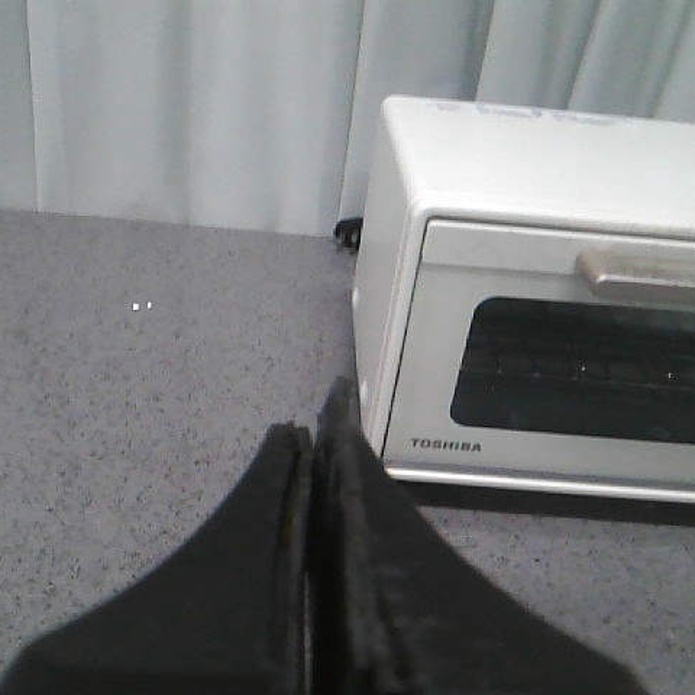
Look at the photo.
(1) Distance, please: fingertips to the handle bar at [676, 270]. [centimetres]
Solution: The distance from the fingertips to the handle bar at [676, 270] is 27.2 centimeters.
